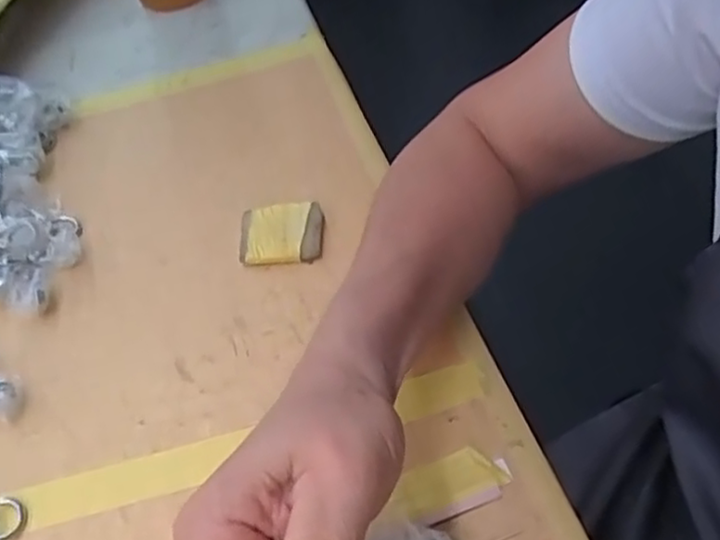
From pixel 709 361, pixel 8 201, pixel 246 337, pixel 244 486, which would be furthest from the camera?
pixel 8 201

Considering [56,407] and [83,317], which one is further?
[83,317]

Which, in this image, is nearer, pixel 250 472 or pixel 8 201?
pixel 250 472

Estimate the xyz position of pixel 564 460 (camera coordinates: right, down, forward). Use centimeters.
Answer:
(15.5, 14.4, 52.3)

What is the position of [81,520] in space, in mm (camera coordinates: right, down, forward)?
(-137, 123, 340)

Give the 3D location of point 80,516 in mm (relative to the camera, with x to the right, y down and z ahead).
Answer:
(-138, 122, 341)

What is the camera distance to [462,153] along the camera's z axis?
393mm

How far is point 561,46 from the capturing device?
385 mm

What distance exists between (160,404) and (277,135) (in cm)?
22.4

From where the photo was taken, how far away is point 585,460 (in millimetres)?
511

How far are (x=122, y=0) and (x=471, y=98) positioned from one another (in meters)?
0.422

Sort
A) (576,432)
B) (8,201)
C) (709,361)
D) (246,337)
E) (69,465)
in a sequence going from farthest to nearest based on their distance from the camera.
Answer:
(576,432) → (8,201) → (246,337) → (69,465) → (709,361)

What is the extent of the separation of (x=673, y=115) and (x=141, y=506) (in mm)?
321

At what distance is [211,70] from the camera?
574 mm

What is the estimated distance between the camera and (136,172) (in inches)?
19.26

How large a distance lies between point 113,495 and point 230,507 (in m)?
0.155

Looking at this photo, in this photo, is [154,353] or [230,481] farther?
[154,353]

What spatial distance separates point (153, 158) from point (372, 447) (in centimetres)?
33.7

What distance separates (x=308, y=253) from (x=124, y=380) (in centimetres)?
13.2

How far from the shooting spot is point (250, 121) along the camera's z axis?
52.2 cm

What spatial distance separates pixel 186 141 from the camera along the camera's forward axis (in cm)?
50.4

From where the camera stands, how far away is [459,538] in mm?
315

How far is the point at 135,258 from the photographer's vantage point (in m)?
0.454
